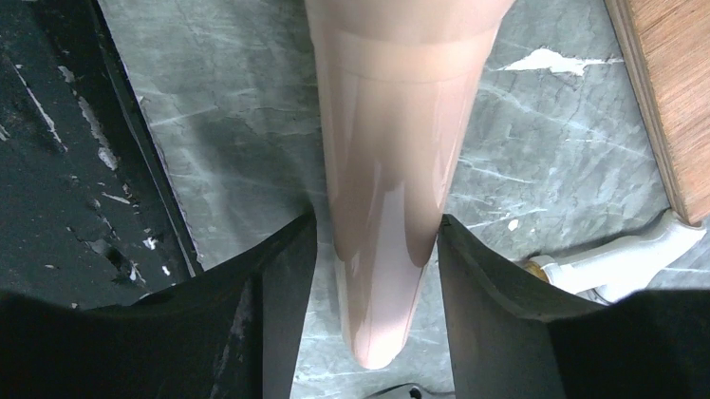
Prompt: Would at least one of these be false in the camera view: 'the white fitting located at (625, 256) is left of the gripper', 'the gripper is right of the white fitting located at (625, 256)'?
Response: Yes

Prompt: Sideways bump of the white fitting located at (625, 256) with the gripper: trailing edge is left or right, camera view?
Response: Left

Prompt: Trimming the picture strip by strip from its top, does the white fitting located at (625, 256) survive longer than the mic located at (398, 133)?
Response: Yes

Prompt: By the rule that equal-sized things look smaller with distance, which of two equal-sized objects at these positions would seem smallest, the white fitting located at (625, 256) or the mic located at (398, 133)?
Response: The white fitting

